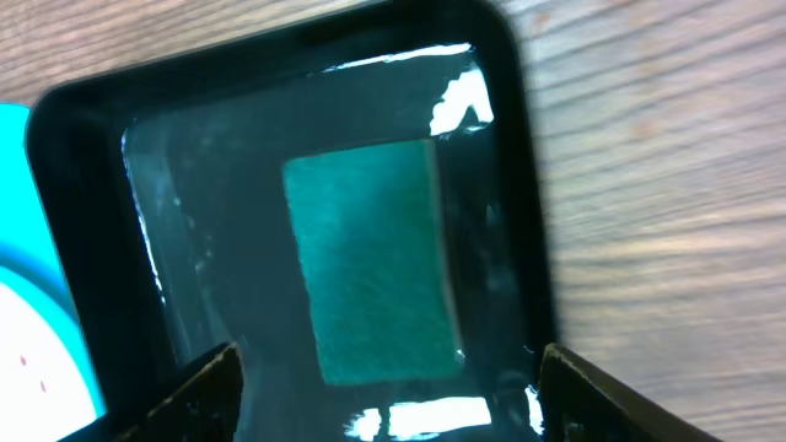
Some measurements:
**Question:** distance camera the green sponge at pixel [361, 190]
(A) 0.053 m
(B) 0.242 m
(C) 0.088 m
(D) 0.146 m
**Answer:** (D) 0.146 m

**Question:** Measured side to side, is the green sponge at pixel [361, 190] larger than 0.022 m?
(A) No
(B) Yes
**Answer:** (B) Yes

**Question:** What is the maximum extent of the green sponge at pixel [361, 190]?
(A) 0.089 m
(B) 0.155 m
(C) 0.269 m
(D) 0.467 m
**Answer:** (A) 0.089 m

